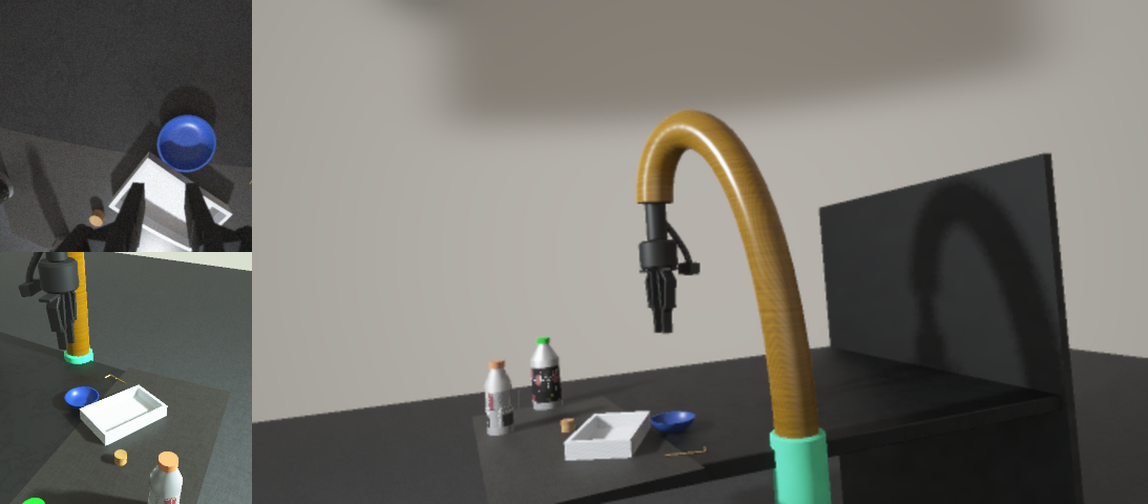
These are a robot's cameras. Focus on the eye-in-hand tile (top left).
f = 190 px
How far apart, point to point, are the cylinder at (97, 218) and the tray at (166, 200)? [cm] 13.0 centimetres
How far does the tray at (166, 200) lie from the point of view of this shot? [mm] 305 millimetres
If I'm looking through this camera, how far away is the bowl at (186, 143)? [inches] 11.0 inches
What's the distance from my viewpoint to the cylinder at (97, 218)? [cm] 32.0 centimetres
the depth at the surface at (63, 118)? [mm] 317 millimetres
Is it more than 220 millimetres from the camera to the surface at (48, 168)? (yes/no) yes
